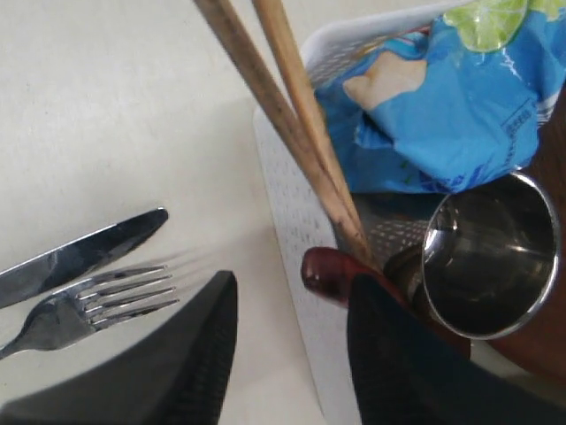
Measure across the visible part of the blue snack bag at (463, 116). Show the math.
Physical span ≈ 6.0 cm
Opposite edges: (432, 24), (486, 182)
Span in pixels = √((486 − 432)² + (182 − 24)²) = 167 px
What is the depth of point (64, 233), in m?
0.20
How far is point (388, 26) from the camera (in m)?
0.15
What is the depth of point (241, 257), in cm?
22.6
